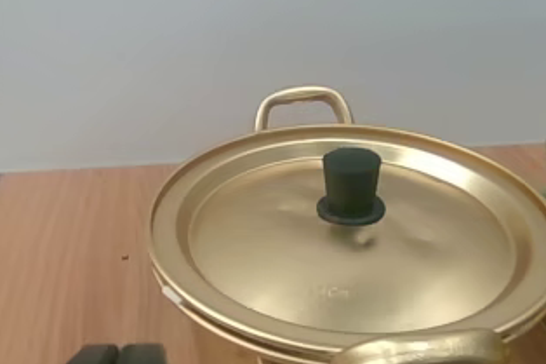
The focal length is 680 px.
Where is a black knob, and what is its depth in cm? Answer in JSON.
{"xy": [350, 187], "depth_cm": 26.7}
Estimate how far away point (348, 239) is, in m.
0.270
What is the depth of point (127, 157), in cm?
49.3
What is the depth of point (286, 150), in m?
0.345
